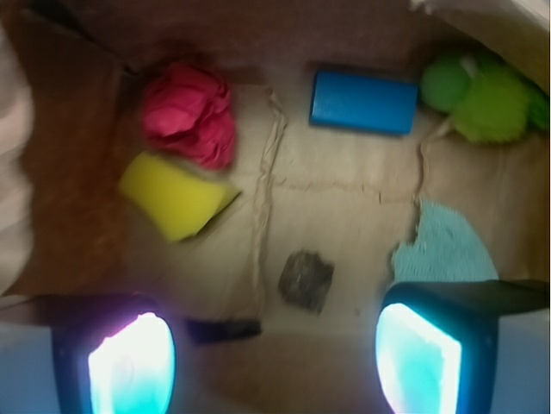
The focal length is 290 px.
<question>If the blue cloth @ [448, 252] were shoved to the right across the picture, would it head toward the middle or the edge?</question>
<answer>the edge</answer>
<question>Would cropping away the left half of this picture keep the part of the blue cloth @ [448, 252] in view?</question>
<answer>yes</answer>
